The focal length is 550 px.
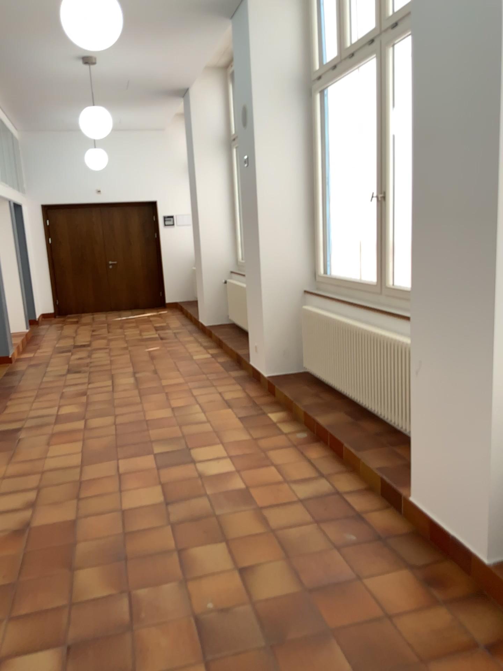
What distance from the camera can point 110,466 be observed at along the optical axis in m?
3.70

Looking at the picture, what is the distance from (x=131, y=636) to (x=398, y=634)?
1.02m

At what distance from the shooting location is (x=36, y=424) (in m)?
4.54

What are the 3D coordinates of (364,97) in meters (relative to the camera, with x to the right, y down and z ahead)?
(0.86, -1.75, 4.20)

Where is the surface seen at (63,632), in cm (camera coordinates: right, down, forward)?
(-74, 120, 220)

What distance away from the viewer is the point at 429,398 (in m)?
2.65

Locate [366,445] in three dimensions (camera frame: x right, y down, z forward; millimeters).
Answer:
(764, 771, 3641)

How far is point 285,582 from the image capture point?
2434 millimetres

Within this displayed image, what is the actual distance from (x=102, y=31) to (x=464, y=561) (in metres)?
3.37

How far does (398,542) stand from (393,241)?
2148mm

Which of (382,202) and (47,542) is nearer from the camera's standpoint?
(47,542)

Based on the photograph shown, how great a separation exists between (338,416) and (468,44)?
2.77 meters

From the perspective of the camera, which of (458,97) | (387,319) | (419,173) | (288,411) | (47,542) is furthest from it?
(288,411)

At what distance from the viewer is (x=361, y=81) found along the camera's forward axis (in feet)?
13.9

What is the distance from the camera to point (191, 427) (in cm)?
436

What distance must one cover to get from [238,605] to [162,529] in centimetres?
72

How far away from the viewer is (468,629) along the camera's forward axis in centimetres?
211

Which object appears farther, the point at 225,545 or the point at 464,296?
the point at 225,545

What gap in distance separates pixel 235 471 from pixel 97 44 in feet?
8.97

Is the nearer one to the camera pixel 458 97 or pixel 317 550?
pixel 458 97

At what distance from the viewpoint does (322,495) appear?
3166mm

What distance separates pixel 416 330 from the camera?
2742 mm

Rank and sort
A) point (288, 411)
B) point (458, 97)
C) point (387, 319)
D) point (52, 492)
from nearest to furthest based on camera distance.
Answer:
point (458, 97) → point (52, 492) → point (387, 319) → point (288, 411)
